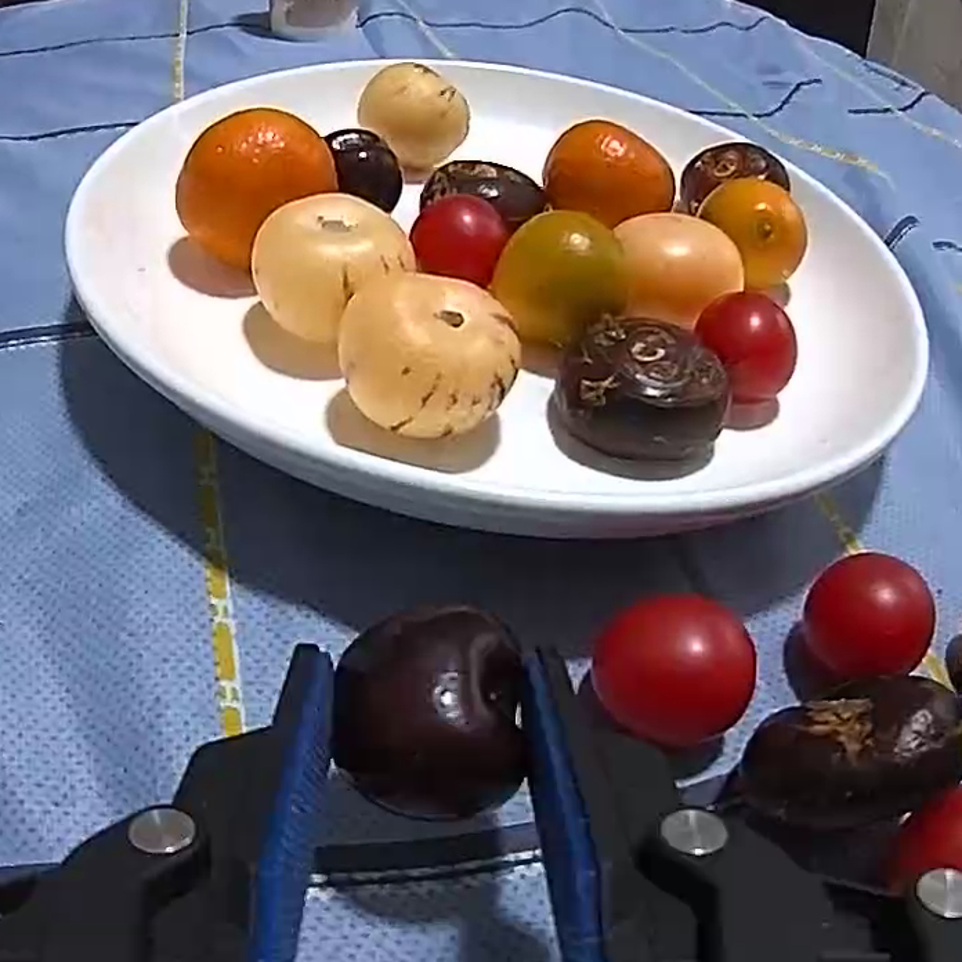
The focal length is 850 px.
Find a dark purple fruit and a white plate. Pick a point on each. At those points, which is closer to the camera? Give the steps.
Dark purple fruit: at (431, 684), depth ≈ 11.3 cm
White plate: at (185, 322), depth ≈ 22.4 cm
Compare the depths: 11.3 < 22.4
Closer: dark purple fruit
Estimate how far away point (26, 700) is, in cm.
15.0
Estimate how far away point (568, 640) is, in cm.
17.3
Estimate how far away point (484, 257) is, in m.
0.231
